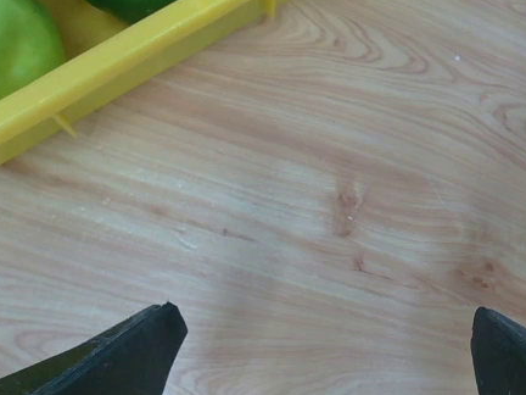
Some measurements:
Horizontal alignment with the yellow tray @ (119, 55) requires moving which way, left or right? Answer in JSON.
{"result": "left"}
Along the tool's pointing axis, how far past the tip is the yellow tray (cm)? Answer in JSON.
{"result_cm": 13.0}
